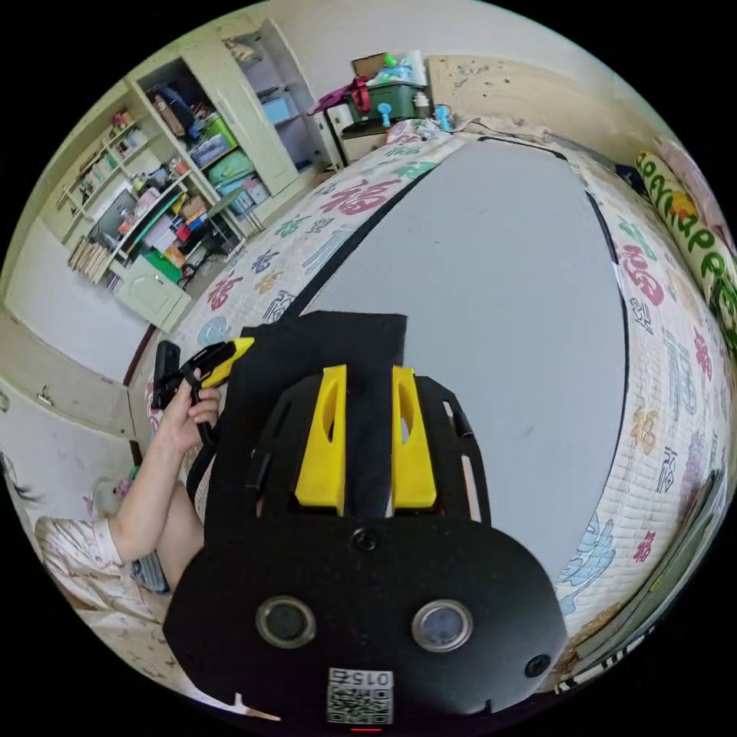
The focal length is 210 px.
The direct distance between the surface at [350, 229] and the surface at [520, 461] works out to sixty-eight centimetres.
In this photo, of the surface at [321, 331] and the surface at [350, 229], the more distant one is the surface at [350, 229].
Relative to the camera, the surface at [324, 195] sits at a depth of seventy-seven centimetres.
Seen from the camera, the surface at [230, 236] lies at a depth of two hundred nine centimetres.
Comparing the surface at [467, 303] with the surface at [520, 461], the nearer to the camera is the surface at [520, 461].
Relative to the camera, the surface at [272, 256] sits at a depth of sixty-four centimetres.
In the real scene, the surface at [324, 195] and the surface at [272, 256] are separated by forty-four centimetres, point to point.
